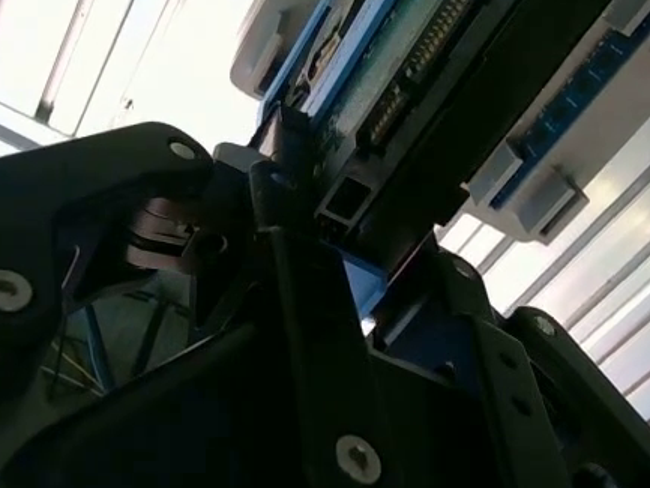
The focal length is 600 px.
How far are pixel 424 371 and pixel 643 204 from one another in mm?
319

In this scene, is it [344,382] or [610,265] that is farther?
[610,265]

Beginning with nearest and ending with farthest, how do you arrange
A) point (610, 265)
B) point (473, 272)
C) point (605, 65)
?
point (473, 272) → point (605, 65) → point (610, 265)

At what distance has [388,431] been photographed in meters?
0.076

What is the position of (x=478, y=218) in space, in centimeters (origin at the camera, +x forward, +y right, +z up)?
(36.3, 9.2, 1.6)

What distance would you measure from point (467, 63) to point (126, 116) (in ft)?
0.886

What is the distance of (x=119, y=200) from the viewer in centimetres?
9.7

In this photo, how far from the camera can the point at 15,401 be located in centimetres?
7.0

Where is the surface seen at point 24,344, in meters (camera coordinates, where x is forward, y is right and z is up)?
(0.066, -0.034, -0.011)

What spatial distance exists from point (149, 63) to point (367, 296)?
0.240m

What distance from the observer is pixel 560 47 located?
0.101 meters

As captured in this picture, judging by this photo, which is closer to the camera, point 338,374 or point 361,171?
point 338,374

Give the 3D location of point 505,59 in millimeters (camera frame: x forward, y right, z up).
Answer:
(102, 31, 32)

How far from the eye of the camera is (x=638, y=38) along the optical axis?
278mm

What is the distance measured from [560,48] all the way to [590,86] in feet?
0.722

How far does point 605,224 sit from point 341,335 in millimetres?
334

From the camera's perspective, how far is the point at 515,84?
10.5cm

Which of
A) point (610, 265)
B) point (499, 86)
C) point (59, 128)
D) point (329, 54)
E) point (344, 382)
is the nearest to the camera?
point (344, 382)

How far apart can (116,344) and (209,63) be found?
1333 millimetres

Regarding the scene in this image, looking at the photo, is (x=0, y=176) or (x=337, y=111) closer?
(x=0, y=176)

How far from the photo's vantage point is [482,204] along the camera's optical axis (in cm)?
33.2

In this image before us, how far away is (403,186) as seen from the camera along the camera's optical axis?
11.5 centimetres

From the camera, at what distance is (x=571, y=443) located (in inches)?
4.34
